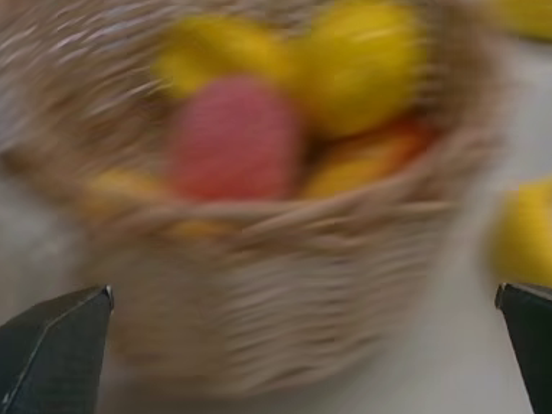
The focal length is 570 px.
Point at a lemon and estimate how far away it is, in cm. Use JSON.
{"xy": [208, 46], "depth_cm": 27.4}
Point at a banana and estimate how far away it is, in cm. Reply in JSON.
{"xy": [532, 251], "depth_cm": 24.9}
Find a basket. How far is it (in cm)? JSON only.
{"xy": [268, 303], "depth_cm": 16.9}
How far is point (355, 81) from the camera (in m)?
0.24
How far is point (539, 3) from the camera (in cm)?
37.3
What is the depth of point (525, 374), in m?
0.09
